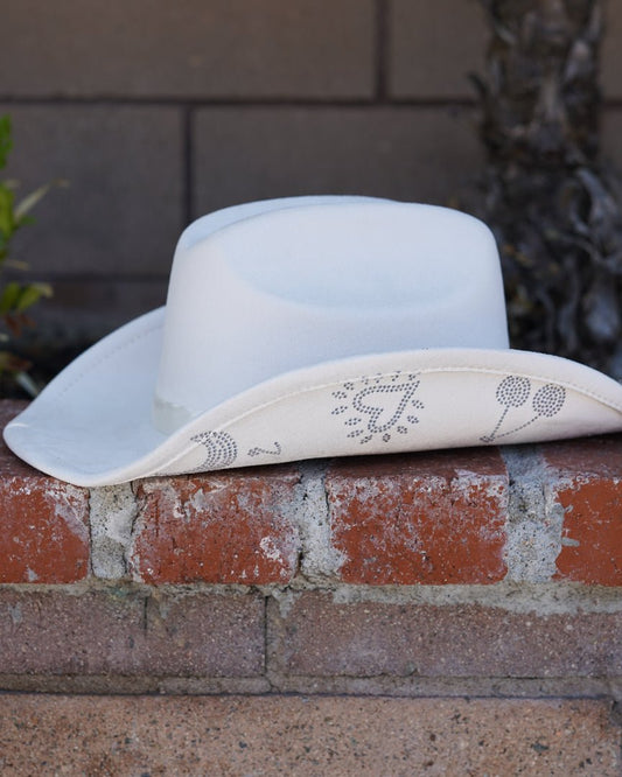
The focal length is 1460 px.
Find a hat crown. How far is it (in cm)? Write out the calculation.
Pixel: (322, 294)
Edges: (165, 333), (497, 256)
Span in the image = √((497 − 165)² + (333 − 256)²) = 341 px
True span ≈ 18.5 cm
Distance from the camera = focal length × true span / span in the image = 1460 × 18.5 / 341 = 79.2 cm
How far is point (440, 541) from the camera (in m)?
0.76
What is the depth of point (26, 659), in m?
0.81
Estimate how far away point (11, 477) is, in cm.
76.9
